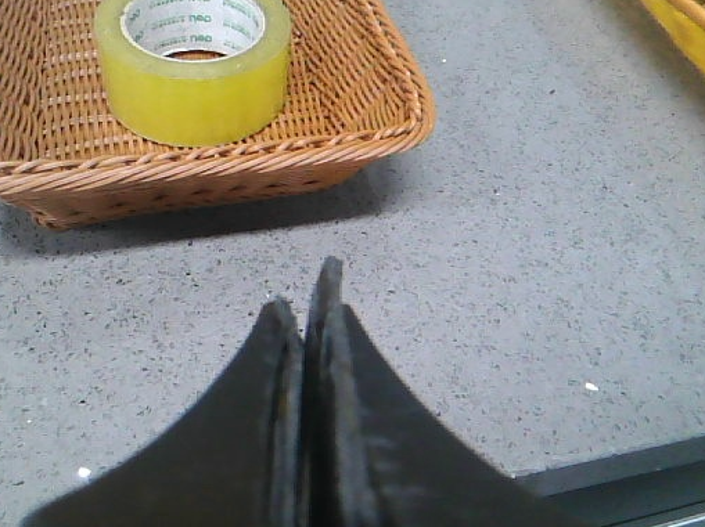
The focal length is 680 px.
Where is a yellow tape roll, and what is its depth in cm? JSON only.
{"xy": [176, 103], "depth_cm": 36.3}
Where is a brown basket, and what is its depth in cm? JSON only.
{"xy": [25, 132], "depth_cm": 38.5}
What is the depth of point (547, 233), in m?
0.383
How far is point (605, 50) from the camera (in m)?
0.517
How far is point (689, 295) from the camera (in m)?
0.360
